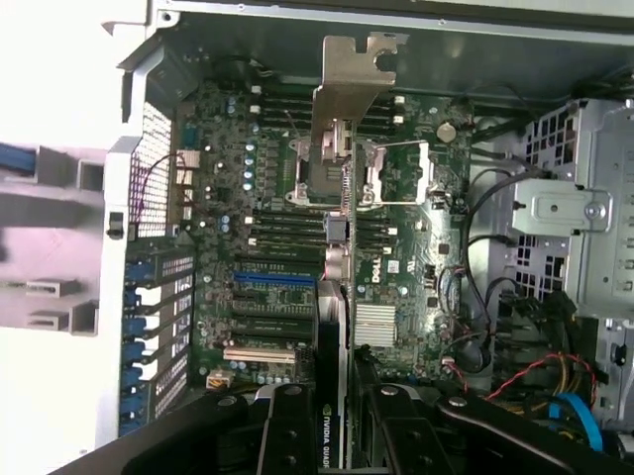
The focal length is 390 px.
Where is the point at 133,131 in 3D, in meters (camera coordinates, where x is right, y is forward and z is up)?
(-0.132, 0.279, 0.080)

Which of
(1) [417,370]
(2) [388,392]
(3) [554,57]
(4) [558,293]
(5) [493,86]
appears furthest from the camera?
(1) [417,370]

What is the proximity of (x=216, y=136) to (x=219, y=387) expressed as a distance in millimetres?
259

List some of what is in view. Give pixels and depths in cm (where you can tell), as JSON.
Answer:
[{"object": "drive cage", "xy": [574, 208], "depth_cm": 33.5}, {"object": "gpu", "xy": [336, 266]}]

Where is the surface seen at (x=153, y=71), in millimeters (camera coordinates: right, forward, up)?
(-119, 282, 124)

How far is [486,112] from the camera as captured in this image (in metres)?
0.425

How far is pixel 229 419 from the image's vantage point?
9.3cm

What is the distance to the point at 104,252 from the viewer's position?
0.874 ft

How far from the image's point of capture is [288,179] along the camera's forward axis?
1.357 ft

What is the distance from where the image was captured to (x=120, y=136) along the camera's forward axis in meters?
0.278

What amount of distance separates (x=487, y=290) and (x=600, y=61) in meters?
0.219

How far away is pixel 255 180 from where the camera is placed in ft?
1.355

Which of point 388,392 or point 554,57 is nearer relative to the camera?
point 388,392

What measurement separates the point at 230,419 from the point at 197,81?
0.346 m

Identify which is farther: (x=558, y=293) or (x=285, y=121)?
(x=285, y=121)

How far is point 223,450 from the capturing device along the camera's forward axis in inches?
3.69

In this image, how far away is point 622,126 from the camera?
33.4cm

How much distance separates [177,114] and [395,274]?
0.275 metres
